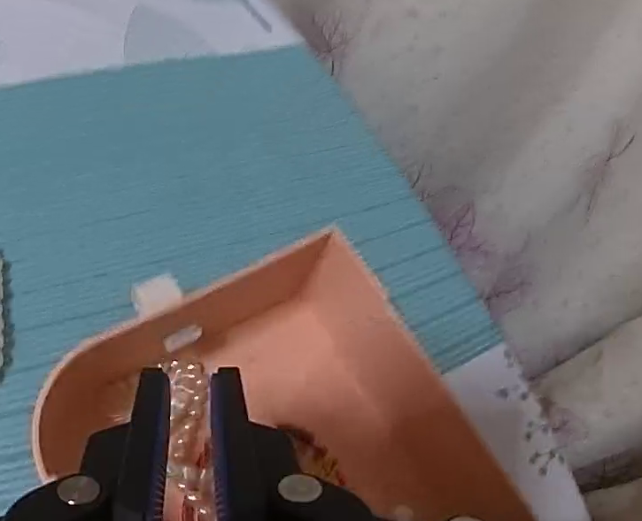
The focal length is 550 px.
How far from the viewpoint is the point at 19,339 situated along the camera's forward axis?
0.193 meters

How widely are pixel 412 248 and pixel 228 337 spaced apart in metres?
0.119

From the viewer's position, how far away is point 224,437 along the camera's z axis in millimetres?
100

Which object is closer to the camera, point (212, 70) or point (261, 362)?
point (261, 362)

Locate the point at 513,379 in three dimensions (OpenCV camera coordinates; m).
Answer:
(0.102, 0.061, 0.267)

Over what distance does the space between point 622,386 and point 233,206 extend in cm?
25.5

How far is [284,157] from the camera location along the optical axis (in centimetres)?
29.8

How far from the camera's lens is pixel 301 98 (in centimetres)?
33.3

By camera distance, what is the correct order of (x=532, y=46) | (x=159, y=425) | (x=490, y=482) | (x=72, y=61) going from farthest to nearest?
(x=532, y=46) → (x=72, y=61) → (x=490, y=482) → (x=159, y=425)

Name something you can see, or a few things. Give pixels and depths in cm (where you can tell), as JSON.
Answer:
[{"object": "worktop", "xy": [119, 175], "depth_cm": 25.4}, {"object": "pearl necklace", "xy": [185, 432]}]

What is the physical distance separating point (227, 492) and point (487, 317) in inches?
8.80

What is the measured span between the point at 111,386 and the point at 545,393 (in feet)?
0.976

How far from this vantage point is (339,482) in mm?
204

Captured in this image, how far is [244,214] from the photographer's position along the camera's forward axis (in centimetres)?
26.7

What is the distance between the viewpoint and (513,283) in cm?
43.4

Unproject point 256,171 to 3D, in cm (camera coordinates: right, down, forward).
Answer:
(-3.4, -4.8, 28.5)

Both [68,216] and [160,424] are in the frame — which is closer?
[160,424]

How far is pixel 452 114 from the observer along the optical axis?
16.47 inches
